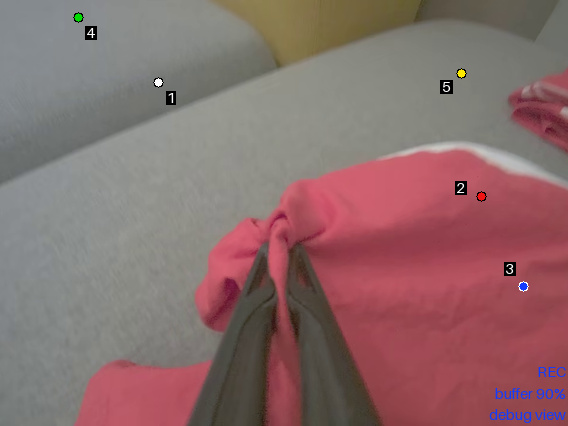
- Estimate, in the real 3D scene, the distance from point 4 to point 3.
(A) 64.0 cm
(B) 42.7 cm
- (A)
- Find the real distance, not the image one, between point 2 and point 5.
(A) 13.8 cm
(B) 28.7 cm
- (B)
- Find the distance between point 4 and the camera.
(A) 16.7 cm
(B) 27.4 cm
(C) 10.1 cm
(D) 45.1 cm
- (D)
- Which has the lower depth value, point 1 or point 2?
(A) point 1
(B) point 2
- (B)
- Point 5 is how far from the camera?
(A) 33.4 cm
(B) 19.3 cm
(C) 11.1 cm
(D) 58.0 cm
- (A)
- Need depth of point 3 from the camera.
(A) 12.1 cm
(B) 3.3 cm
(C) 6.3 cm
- (A)
